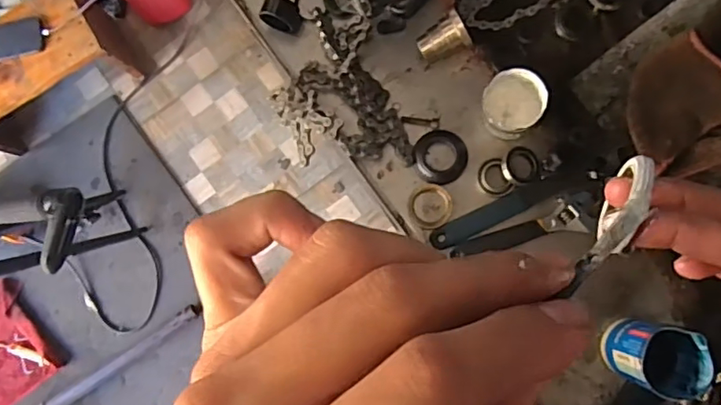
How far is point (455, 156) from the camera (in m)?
0.519
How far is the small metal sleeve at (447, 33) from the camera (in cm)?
50.7
